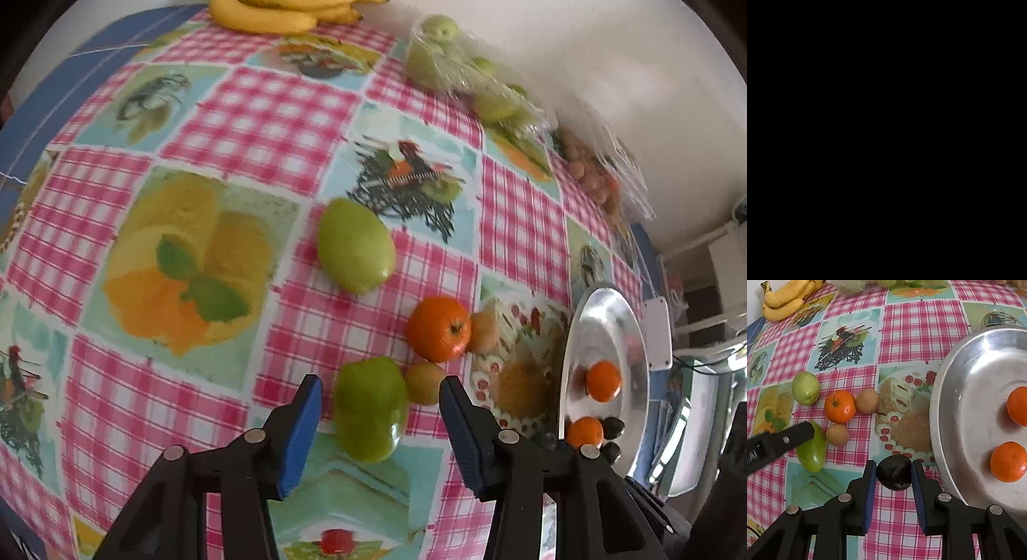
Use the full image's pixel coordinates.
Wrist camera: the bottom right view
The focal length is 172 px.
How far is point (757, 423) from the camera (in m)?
0.24
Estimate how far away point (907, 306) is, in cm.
23.1
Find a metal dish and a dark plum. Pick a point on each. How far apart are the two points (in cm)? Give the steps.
Metal dish: pixel (976, 363), depth ≈ 17.1 cm
Dark plum: pixel (894, 472), depth ≈ 12.0 cm
Gap across the image ≈ 14.0 cm
Depth gap = 17.1 − 12.0 = 5.1 cm
Total distance = √(gap across the image² + depth gap²) = √(14.0² + 5.1²) = 14.9 cm
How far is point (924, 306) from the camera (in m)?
0.22
